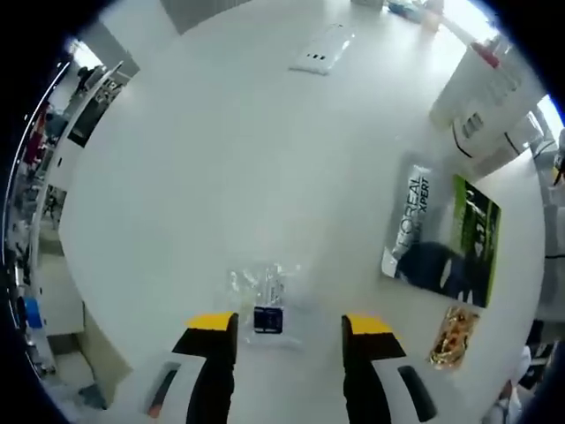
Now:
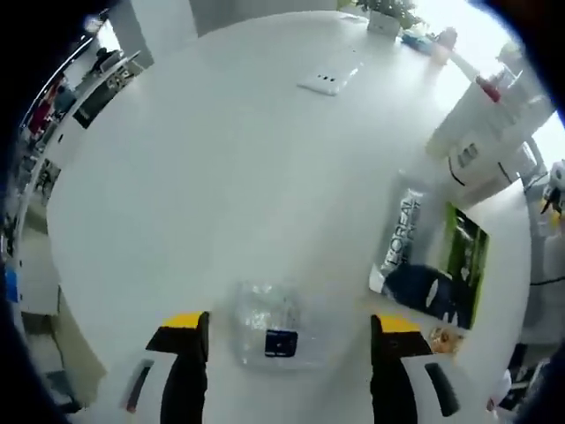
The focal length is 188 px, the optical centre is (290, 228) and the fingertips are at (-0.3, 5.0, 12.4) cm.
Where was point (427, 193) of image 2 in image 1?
[434, 168]
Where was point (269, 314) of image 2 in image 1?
[256, 291]
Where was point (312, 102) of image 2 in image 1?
[305, 83]
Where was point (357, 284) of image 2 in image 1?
[370, 269]
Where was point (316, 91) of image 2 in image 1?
[308, 71]
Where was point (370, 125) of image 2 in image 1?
[366, 99]
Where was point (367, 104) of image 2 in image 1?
[362, 79]
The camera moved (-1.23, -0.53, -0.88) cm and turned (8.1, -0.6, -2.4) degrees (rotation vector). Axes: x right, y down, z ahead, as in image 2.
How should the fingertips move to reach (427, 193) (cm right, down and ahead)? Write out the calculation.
In image 1: (434, 168)
Lens distortion: too large to triangulate
Depth ≈ 14.3 cm
Right of the camera ≈ 13.2 cm
Down from the camera ≈ -3.4 cm
From the fingertips = (right, down, depth) − fingertips = (13.2, -3.4, 14.3) − (-0.3, 5.0, 12.4) = (13.5, -8.4, 1.9) cm
Would the fingertips close on that exact spot? no
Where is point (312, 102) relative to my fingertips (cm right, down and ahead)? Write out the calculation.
In image 1: (305, 83)
Lens distortion: too large to triangulate
Depth ≈ 18.5 cm
Right of the camera ≈ 2.6 cm
Down from the camera ≈ -15.1 cm
From the fingertips = (right, down, depth) − fingertips = (2.6, -15.1, 18.5) − (-0.3, 5.0, 12.4) = (2.9, -20.1, 6.1) cm
Would the fingertips close on that exact spot? no
